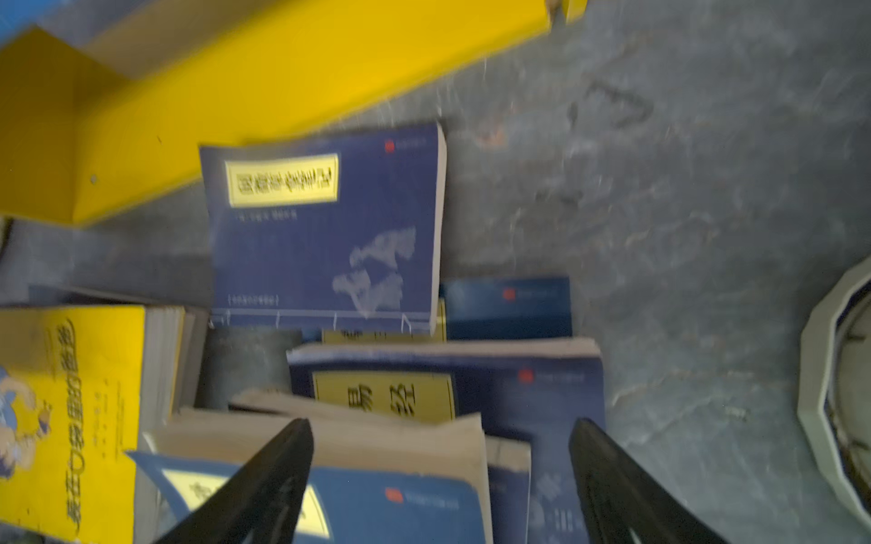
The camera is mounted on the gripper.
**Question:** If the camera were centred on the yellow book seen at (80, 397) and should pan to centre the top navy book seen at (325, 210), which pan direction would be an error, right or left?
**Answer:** left

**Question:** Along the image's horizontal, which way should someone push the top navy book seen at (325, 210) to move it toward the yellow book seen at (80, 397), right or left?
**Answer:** left

